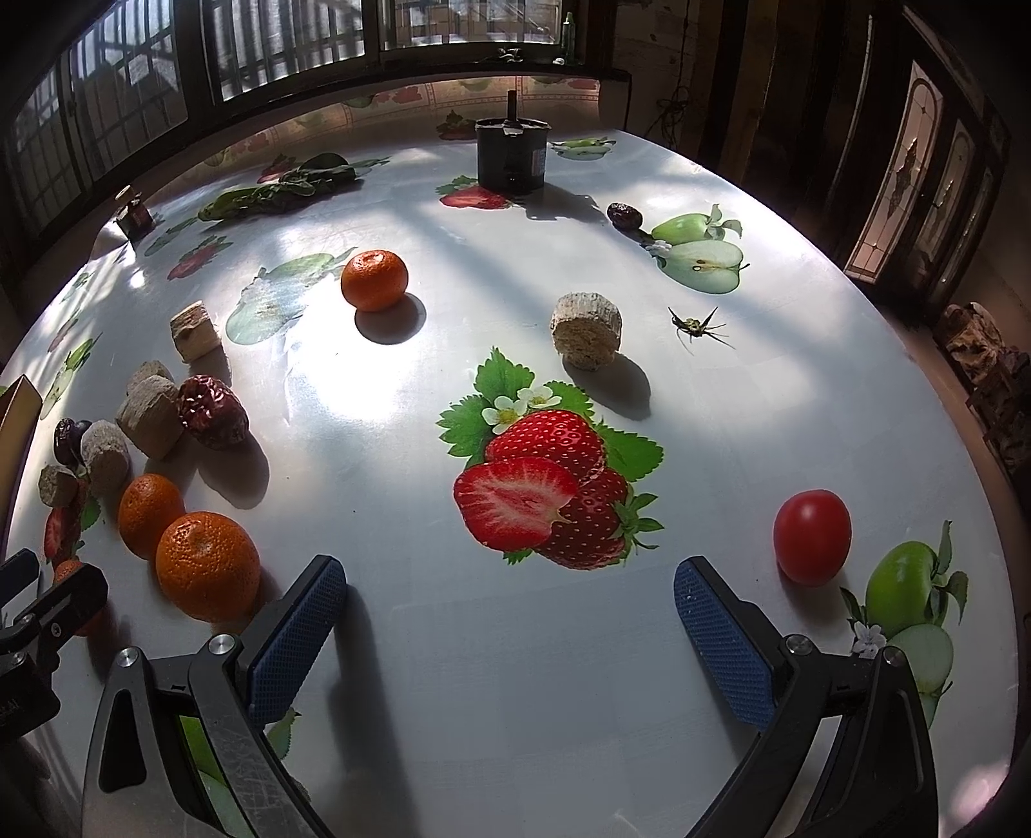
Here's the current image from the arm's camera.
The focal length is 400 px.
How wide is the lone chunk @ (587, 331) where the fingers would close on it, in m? about 0.027 m
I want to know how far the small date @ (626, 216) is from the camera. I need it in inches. about 9.0 in
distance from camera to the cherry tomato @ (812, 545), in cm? about 9.2 cm
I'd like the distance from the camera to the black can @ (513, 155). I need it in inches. about 9.8 in
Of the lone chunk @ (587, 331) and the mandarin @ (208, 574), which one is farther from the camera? the lone chunk
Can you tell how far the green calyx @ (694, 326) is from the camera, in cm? about 17.7 cm
